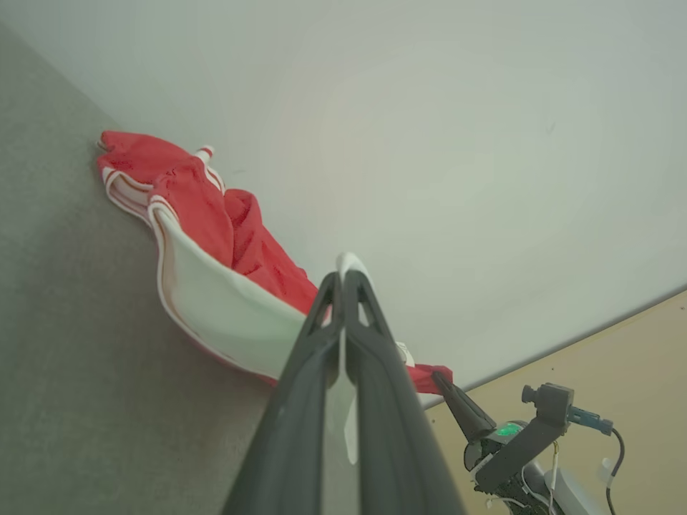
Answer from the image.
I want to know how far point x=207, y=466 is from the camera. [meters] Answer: 0.225 meters.
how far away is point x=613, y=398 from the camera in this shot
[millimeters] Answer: 918 millimeters.
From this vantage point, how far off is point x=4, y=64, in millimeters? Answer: 265 millimeters.
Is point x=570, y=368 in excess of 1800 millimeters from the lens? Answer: No.
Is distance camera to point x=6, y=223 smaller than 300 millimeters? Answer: Yes.
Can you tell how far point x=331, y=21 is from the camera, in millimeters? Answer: 449 millimeters.
